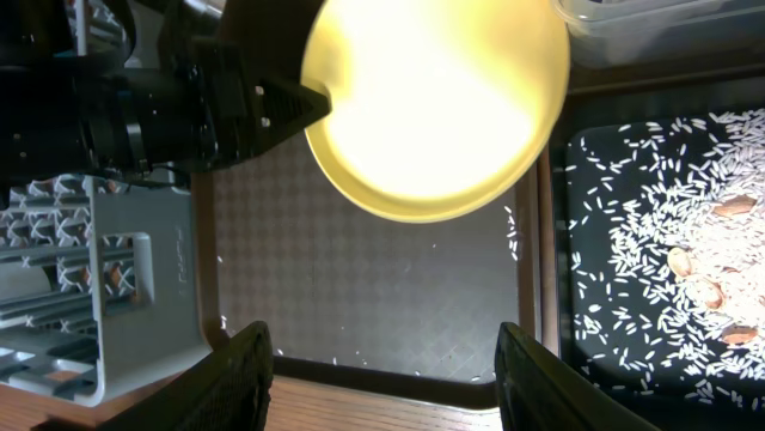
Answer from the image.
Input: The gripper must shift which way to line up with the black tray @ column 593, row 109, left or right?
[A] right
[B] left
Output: A
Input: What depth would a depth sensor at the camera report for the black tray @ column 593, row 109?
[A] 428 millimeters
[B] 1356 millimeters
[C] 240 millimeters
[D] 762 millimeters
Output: C
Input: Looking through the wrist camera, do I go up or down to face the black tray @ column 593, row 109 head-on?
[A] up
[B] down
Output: A
